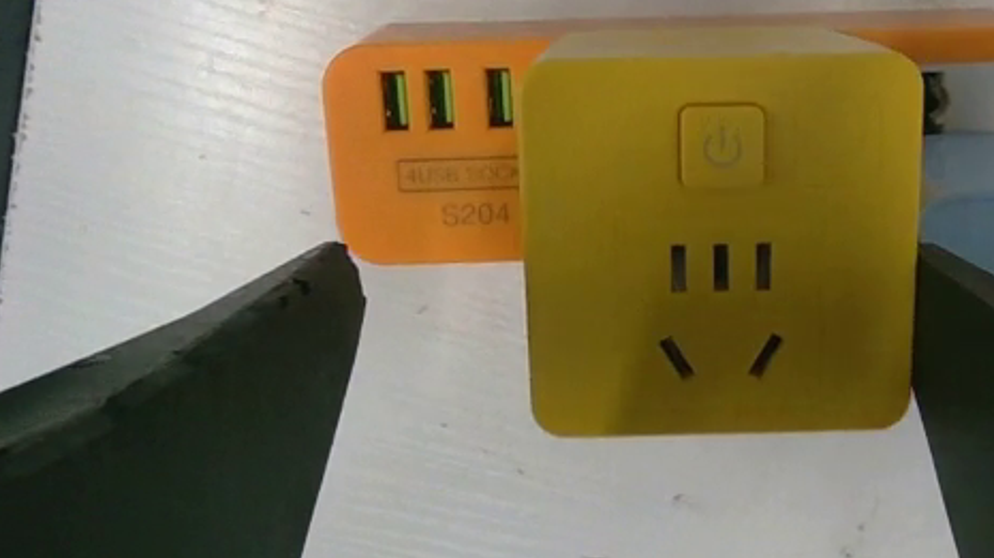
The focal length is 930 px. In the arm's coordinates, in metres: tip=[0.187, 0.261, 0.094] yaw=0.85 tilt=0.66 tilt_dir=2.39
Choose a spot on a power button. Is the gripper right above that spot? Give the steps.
Power button: pixel (719, 127)
Where the gripper would land: (628, 266)
Error right in the picture ≈ 0.012 m
Error up in the picture ≈ 0.025 m
Picture right, in the arm's axes = (cos(yaw), sin(yaw)) = (cos(0.85), sin(0.85)) = (0.660, 0.751)
Picture up, in the arm's axes = (-sin(yaw), cos(yaw)) = (-0.751, 0.660)
Move = error right · picture right + error up · picture up = 0.012 · (0.660, 0.751) + 0.025 · (-0.751, 0.660) = (-0.011, 0.026) m
New position = tip + move = (0.187, 0.261) + (-0.011, 0.026) = (0.176, 0.287) m
Length of the move = √((-0.011)² + 0.026²) = 0.028 m
Lined up (within 0.02 m)? 0.028 ≥ 0.02, so no
